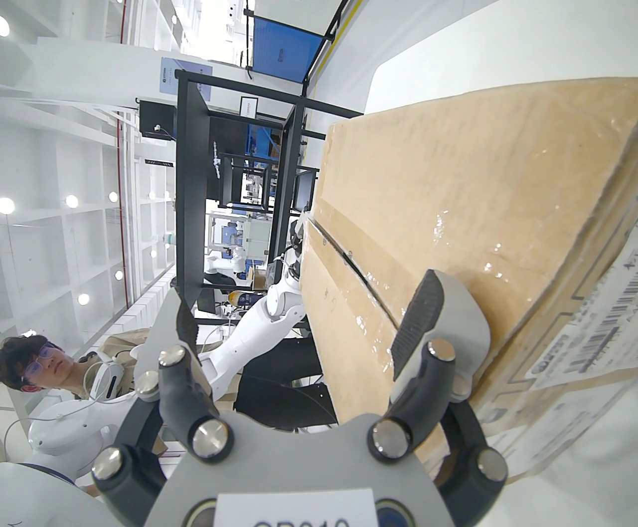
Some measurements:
nearest pick (point (453, 377), point (70, 406)): Point (453, 377).
shallower of point (64, 51) and point (321, 212): Point (321, 212).
distance between point (261, 435) and point (70, 406): 634 mm.
d(point (383, 355), point (321, 212)): 196 mm.
closer to viewer point (261, 435) vs point (489, 51): Point (261, 435).
point (383, 355) z distance from camera: 149 mm.
